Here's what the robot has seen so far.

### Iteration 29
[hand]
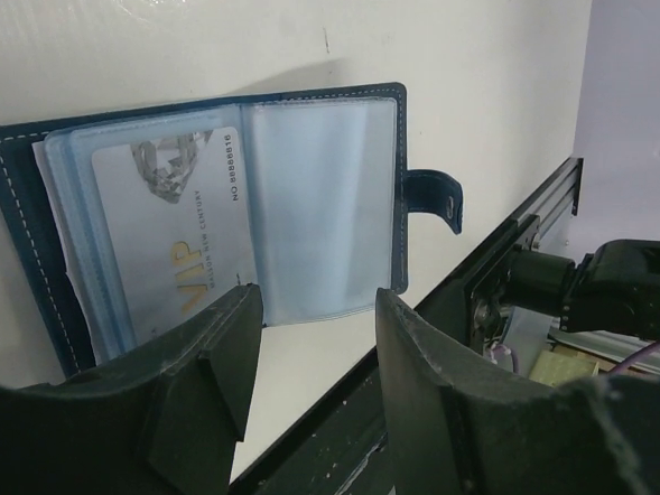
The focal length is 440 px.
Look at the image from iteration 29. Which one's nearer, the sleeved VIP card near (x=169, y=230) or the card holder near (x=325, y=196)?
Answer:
the sleeved VIP card
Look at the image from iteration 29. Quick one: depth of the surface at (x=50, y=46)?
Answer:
about 4.7 inches

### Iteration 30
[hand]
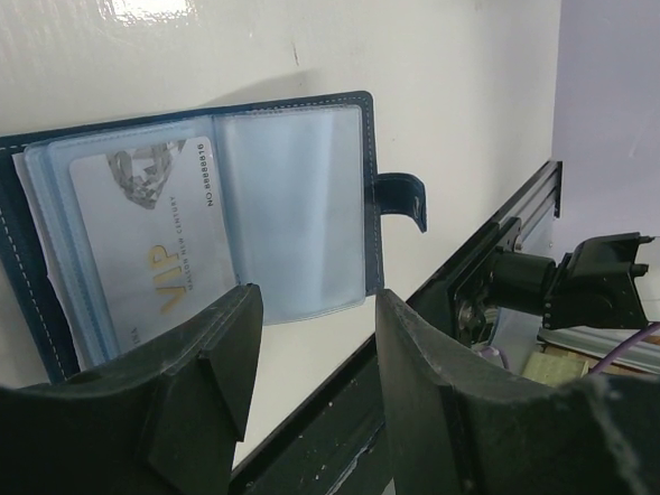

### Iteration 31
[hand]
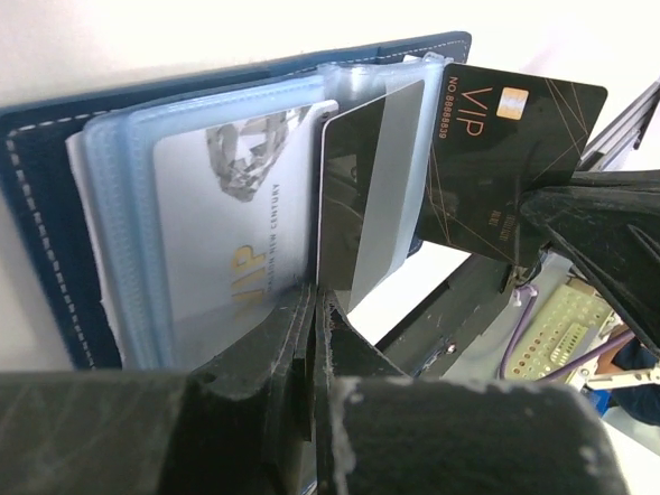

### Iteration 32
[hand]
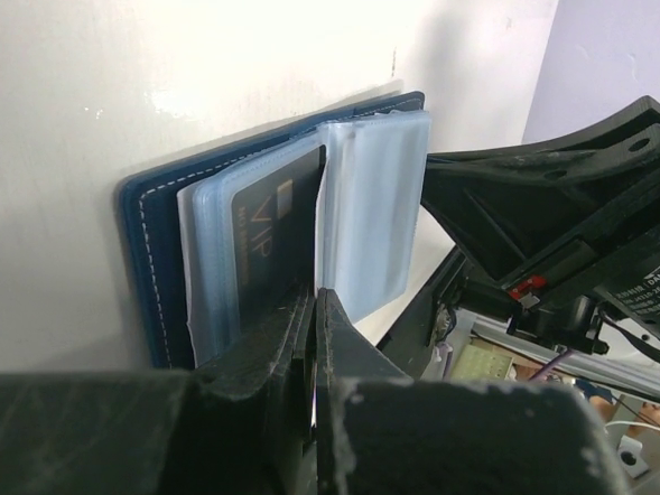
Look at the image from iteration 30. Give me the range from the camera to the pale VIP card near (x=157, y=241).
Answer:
about 6.4 inches
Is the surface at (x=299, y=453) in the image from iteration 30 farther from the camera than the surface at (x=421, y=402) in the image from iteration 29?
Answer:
yes
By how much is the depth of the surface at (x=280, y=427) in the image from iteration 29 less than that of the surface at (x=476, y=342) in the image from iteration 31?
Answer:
8.7 inches
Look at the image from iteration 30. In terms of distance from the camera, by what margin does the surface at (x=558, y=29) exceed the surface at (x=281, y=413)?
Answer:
about 12.6 inches
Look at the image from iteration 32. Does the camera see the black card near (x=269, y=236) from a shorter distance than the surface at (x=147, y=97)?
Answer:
no
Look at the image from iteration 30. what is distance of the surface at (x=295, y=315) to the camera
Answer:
about 8.1 inches
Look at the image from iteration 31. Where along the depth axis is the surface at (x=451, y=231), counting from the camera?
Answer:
about 7.7 inches
